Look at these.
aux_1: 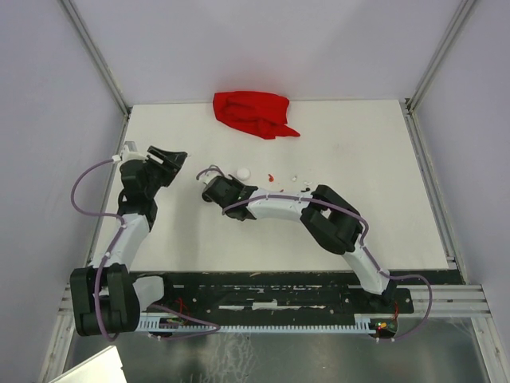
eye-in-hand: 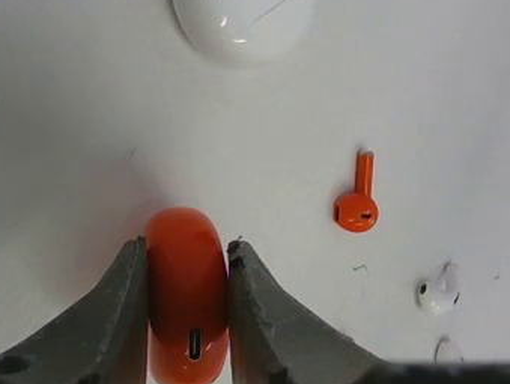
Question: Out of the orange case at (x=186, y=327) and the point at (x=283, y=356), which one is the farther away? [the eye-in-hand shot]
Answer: The orange case at (x=186, y=327).

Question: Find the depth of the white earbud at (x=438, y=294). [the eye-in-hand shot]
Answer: About 28.2 centimeters.

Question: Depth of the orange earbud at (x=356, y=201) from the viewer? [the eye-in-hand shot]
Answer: About 23.2 centimeters.

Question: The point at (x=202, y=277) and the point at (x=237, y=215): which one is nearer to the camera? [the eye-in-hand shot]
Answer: The point at (x=202, y=277).

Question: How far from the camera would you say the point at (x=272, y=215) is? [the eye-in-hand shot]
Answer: About 21.2 centimeters.

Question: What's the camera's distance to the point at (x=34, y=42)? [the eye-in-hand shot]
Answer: About 14.4 centimeters.

